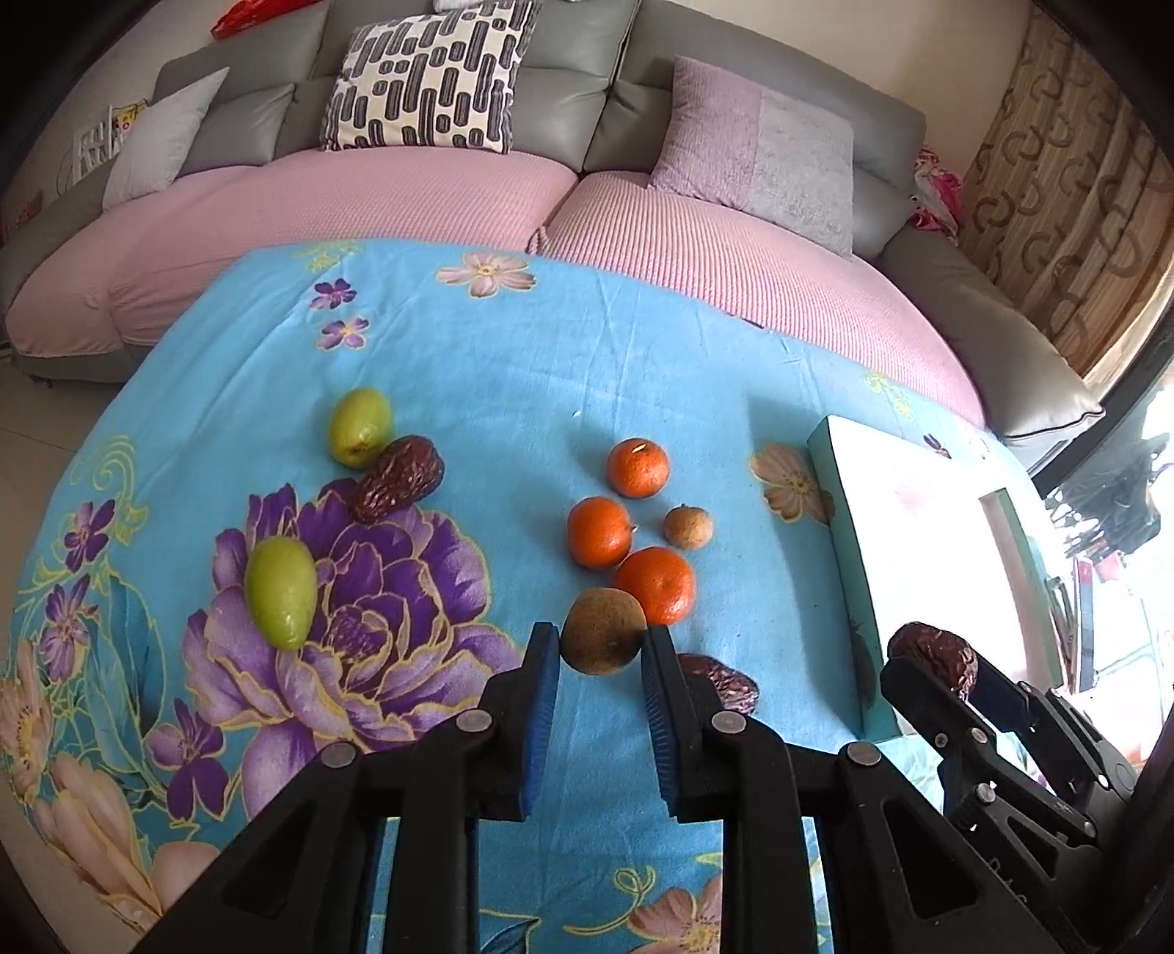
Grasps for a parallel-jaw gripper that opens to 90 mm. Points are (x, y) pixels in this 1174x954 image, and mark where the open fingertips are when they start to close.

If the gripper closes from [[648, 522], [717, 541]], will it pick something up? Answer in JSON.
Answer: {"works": true}

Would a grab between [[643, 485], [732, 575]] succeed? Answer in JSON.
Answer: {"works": false, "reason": "blocked"}

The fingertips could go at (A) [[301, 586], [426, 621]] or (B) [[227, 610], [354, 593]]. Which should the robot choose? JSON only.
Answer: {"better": "B", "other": "finger_hits_object"}

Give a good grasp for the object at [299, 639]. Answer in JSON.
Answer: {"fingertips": [[241, 589], [338, 608]]}

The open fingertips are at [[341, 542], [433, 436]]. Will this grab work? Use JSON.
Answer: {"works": true}

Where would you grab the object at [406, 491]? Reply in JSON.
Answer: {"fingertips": [[329, 522], [459, 460]]}

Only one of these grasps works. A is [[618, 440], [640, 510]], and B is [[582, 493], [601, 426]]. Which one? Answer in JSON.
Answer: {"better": "A", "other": "misses"}

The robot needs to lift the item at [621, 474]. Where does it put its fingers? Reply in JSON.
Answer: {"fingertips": [[589, 451], [682, 493]]}

